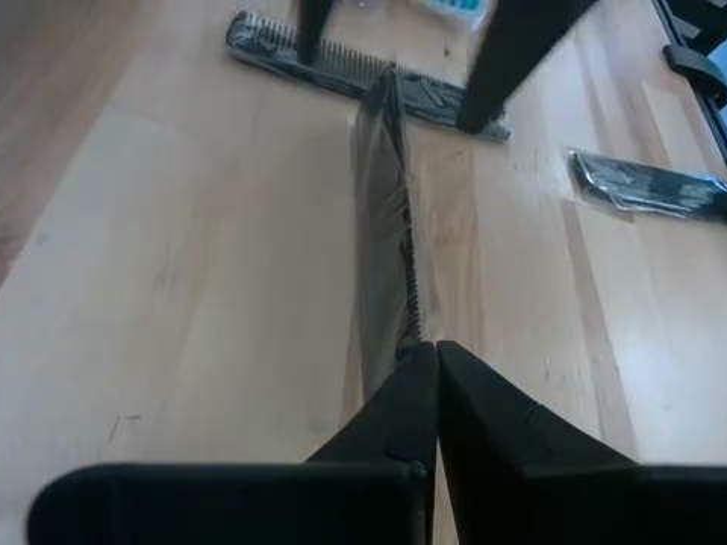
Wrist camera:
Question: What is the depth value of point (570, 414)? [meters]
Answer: 0.160 m from the camera.

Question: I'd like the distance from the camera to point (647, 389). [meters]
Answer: I'd say 0.177 m.

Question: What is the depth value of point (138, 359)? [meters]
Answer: Close to 0.126 m.

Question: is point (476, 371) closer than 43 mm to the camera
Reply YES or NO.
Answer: NO

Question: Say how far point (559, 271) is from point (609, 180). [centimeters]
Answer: I'd say 7.5 cm.

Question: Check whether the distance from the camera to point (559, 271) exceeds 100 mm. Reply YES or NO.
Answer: YES

